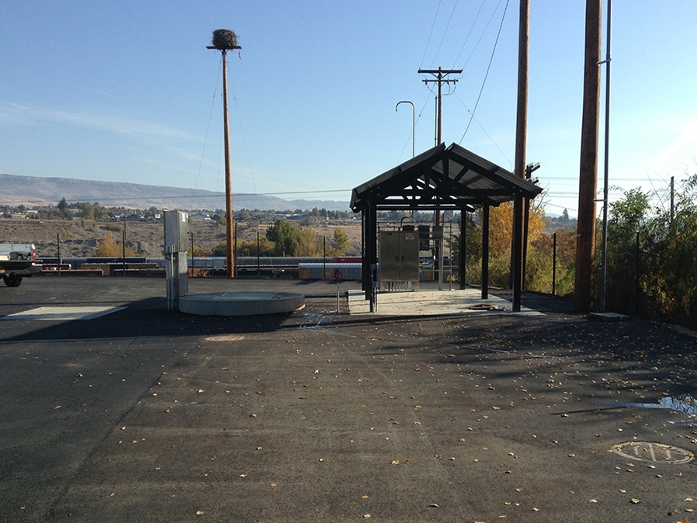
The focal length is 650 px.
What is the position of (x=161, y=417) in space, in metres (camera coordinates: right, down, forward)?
(-2.13, 1.78, 7.43)

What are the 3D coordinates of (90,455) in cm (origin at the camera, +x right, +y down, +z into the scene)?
(-241, 182, 611)

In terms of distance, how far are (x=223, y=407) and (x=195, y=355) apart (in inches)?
143

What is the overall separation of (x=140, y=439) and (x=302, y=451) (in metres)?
1.70

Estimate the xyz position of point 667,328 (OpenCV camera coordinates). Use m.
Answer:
(6.73, 1.41, 13.65)

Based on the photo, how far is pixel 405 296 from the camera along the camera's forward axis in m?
20.9

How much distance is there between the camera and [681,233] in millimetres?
15055

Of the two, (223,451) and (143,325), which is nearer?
(223,451)

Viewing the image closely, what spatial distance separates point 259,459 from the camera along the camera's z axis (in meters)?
6.01

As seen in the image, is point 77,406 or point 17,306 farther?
point 17,306

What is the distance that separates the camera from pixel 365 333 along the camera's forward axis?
1377cm

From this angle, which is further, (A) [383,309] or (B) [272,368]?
(A) [383,309]

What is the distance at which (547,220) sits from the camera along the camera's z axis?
3497 cm

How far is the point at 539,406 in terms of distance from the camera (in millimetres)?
7907

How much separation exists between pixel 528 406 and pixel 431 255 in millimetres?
13706

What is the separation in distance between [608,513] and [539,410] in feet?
9.49

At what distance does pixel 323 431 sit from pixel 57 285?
22.7 meters

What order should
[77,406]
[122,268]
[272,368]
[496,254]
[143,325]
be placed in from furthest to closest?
[122,268]
[496,254]
[143,325]
[272,368]
[77,406]

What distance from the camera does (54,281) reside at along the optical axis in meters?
29.1

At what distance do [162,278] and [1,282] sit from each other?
747 centimetres

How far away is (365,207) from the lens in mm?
21010

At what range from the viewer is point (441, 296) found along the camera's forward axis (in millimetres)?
20633

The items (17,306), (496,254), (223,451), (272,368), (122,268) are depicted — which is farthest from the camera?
(122,268)
